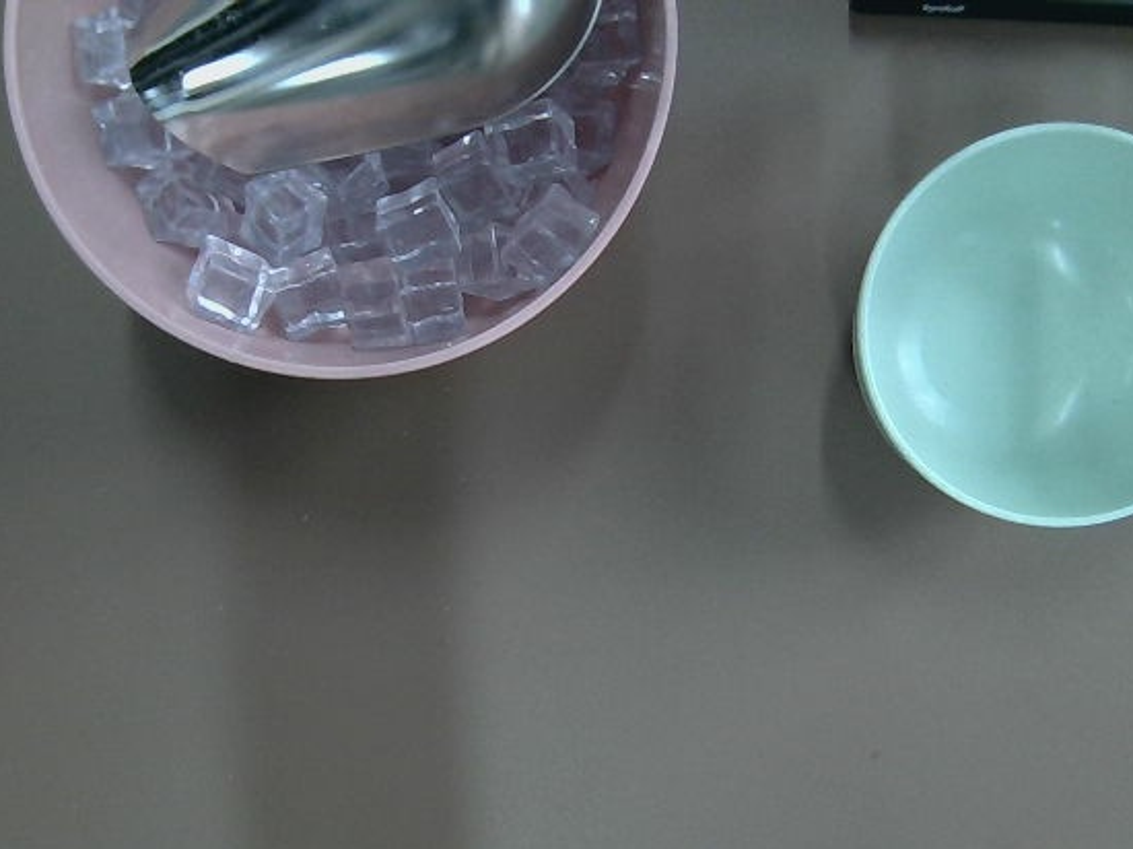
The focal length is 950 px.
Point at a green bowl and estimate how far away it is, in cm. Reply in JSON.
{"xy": [1035, 320], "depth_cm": 35.9}
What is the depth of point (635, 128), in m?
0.300
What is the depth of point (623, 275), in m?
0.373
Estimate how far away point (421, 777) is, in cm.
37.7
